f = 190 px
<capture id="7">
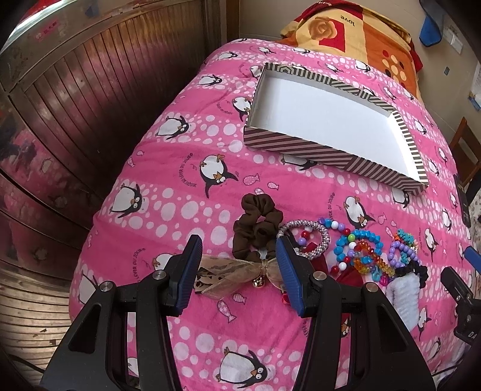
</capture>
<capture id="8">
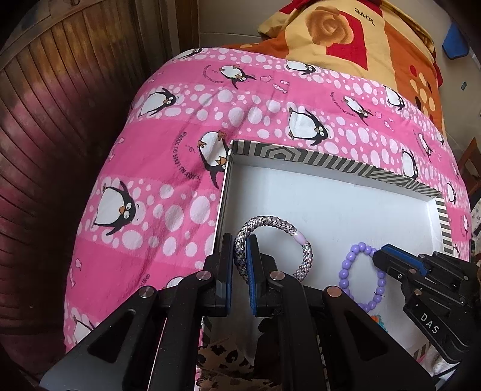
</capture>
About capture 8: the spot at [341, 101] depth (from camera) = 22.0 cm
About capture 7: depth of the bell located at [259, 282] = 16.5 cm
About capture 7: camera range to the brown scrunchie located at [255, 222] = 17.5 cm
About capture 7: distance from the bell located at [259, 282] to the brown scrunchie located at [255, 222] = 5.8 cm
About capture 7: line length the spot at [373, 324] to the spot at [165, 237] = 19.5 cm
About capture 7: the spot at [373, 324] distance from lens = 4.3 cm
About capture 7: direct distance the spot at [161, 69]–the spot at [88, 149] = 29.4 cm
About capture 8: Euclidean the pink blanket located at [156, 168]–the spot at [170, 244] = 7.2 cm
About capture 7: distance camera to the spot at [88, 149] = 26.0 cm
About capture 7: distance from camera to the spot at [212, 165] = 23.4 cm
